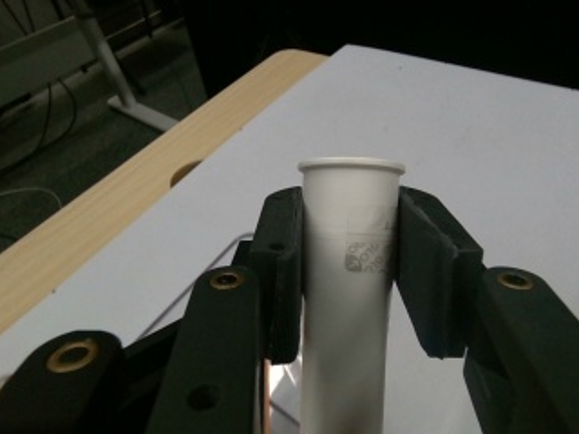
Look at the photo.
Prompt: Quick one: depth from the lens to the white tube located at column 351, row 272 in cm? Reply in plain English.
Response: Around 9.2 cm.

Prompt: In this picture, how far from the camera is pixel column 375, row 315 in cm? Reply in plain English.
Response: Its depth is about 9.1 cm.

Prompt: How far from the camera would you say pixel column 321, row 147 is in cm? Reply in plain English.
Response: Its depth is about 34.6 cm.

